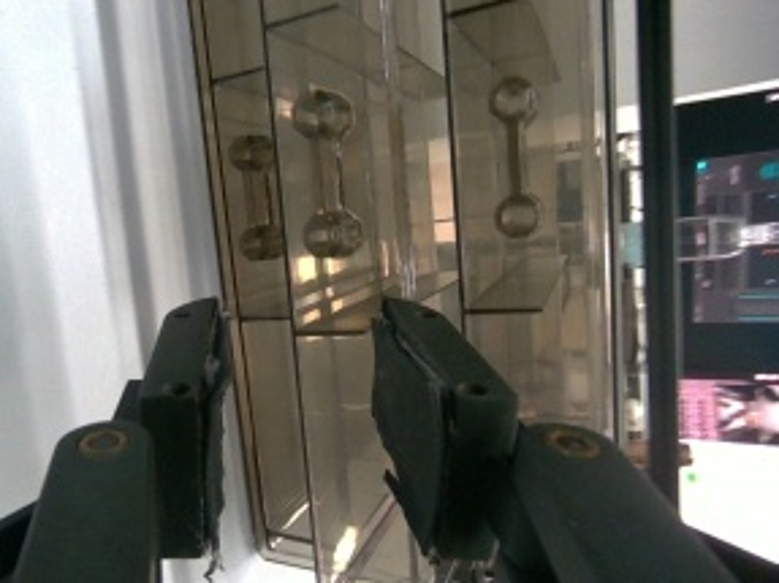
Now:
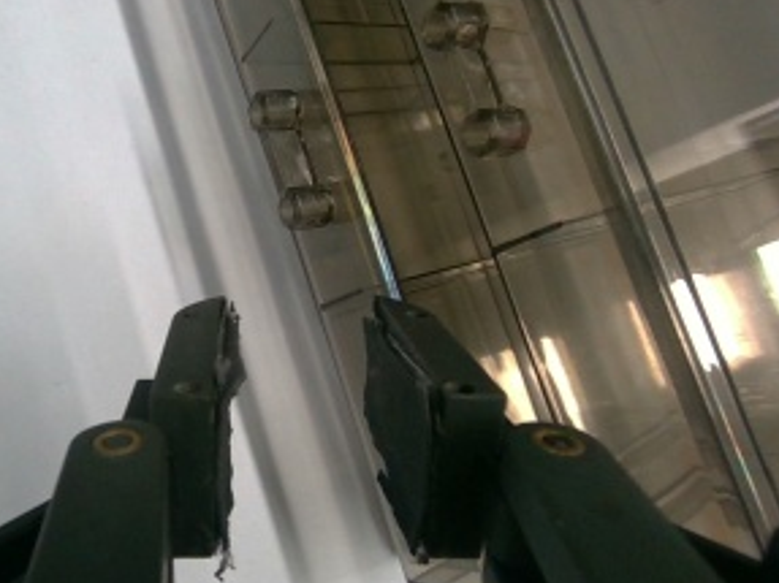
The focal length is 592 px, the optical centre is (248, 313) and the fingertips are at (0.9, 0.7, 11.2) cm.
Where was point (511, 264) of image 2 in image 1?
[478, 328]
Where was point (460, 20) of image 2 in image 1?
[525, 100]
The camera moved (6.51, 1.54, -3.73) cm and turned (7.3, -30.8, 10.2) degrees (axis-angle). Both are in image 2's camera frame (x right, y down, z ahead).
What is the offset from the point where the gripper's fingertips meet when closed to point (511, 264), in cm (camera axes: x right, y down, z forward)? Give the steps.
In image 1: (478, 328)
Lens distortion: small
Without the rotation = (478, 328) rotated by (-7.3, 30.8, -10.2) degrees = (1017, 331)
Parallax in x = 1017 - 511 = 506 px
Pixels from centre = 1017 - 248 = 769 px
Depth = (focal length · move right - pixels from centre · move ahead) / parallax = (592 · 6.51 - 769 · (-3.73)) / 506 = (3853.92 - (-2868.37)) / 506 = 6722.29 / 506 = 13.3 cm
Right of the camera = (x - centre x) · depth / focal length = (511 - 248) · 13.3 / 592 = 5.9 cm
Down from the camera = (y - centre y) · depth / focal length = (264 - 313) · 13.3 / 592 = -1.1 cm
Offset = (right, down, depth) - fingertips = (5.9, -1.1, 13.3) - (0.9, 0.7, 11.2) = (5.0, -1.8, 2.1) cm
If I closed now, would that point be between the fingertips? no
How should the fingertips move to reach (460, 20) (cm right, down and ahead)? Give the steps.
In image 1: (525, 100)
Lens distortion: small
Without the rotation = (525, 100) rotated by (-7.3, 30.8, -10.2) degrees = (1002, -11)
Parallax in x = 1002 - 460 = 542 px
Pixels from centre = 1002 - 248 = 754 px
Depth = (focal length · move right - pixels from centre · move ahead) / parallax = (592 · 6.51 - 754 · (-3.73)) / 542 = (3853.92 - (-2812.42)) / 542 = 6666.34 / 542 = 12.3 cm
Right of the camera = (x - centre x) · depth / focal length = (460 - 248) · 12.3 / 592 = 4.4 cm
Down from the camera = (y - centre y) · depth / focal length = (20 - 313) · 12.3 / 592 = -6.1 cm
Offset = (right, down, depth) - fingertips = (4.4, -6.1, 12.3) - (0.9, 0.7, 11.2) = (3.5, -6.8, 1.1) cm
If I closed now, would that point be between the fingertips? no
